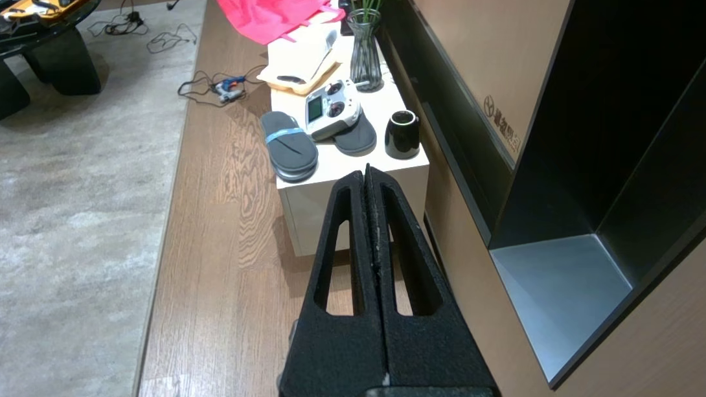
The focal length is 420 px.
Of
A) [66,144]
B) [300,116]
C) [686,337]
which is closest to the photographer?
[686,337]

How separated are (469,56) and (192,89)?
1.544 metres

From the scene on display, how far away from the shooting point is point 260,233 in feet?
4.609

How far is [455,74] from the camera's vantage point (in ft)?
3.120

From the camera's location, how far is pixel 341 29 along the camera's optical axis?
1469mm

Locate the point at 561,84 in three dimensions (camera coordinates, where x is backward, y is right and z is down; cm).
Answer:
(-65.1, 31.6, -17.5)

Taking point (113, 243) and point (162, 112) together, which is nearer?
point (113, 243)

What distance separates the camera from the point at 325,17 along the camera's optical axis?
5.050ft

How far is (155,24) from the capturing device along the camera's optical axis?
8.220 ft

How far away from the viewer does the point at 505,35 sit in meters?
0.727

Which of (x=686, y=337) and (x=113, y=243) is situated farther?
(x=113, y=243)

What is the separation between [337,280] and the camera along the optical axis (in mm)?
1280

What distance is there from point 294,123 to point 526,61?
2.017ft

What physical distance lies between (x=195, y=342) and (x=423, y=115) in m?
0.918

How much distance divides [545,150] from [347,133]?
1.592ft

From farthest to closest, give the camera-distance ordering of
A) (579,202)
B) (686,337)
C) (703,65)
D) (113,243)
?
(113,243) → (579,202) → (703,65) → (686,337)

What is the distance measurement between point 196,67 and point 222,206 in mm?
1026

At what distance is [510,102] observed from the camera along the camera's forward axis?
75.5 centimetres

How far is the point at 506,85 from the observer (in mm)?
760

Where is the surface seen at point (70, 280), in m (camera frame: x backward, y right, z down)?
(-1.303, -0.929, 0.269)

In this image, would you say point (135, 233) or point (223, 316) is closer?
point (223, 316)

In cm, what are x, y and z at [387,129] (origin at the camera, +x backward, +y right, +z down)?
(-102.5, 7.9, -17.1)

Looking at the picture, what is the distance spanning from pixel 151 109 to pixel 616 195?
1866mm
